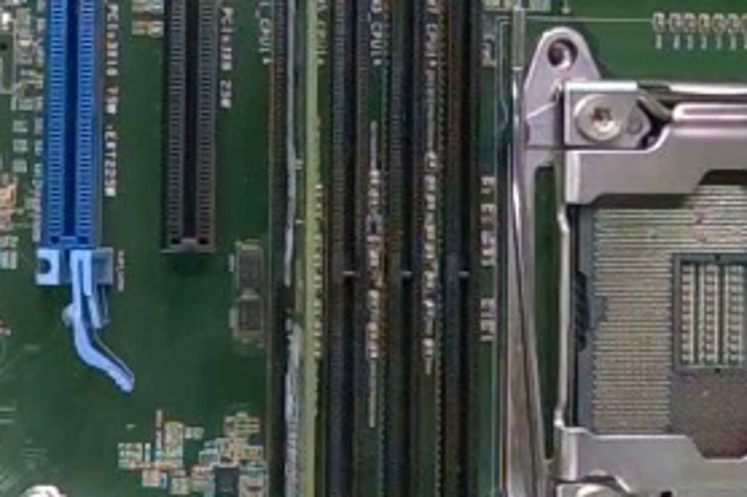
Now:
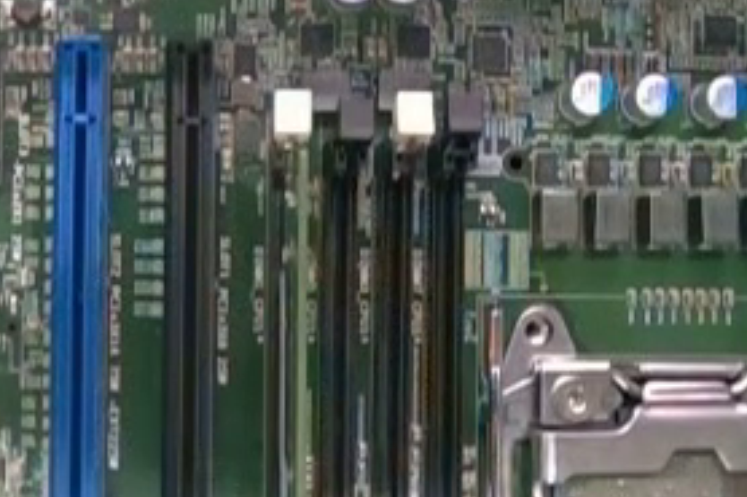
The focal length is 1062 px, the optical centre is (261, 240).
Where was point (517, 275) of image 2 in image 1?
out of view
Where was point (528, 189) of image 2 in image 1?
out of view
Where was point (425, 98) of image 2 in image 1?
out of view
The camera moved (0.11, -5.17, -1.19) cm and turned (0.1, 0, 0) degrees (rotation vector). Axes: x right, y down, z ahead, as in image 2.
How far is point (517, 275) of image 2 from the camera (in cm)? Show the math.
In image 1: out of view, so can't triangulate
Depth by eye ≈ 20.6 cm
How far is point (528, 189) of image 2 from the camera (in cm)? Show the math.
In image 1: out of view, so can't triangulate
Depth by eye ≈ 20.7 cm
